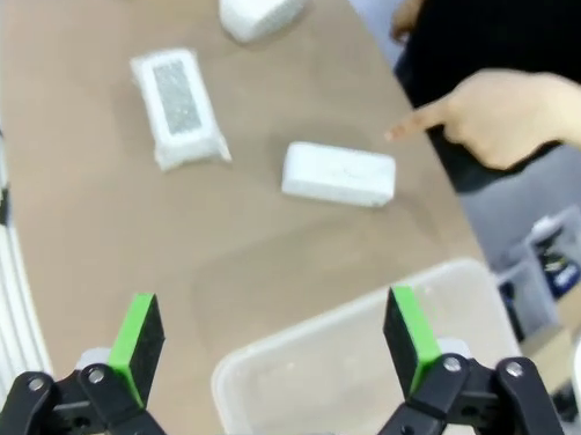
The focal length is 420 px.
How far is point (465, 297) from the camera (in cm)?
46.4
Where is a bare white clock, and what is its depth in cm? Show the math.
Location: (340, 174)
Edges: (284, 167), (395, 183)
Apparent size = √((395 - 284)² + (183 - 167)²) = 112 px
Actual size ≈ 13.5 cm
Depth = focal length · actual size / apparent size = 420 · 13.5 / 112 = 50.6 cm
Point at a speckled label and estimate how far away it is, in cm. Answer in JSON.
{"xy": [177, 105], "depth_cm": 51.5}
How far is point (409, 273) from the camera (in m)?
0.53
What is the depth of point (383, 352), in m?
0.49
